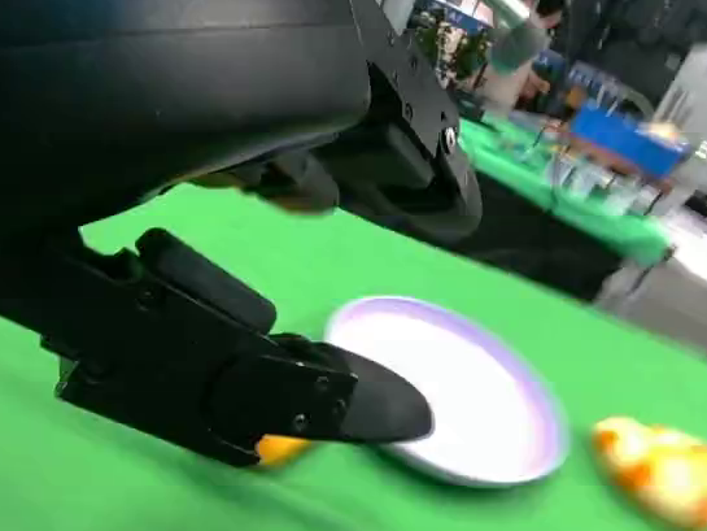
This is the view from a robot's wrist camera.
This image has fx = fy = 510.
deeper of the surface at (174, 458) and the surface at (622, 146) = surface at (622, 146)
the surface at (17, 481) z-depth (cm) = 23.0
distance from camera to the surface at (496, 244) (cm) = 106.0
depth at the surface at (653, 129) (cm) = 104.6
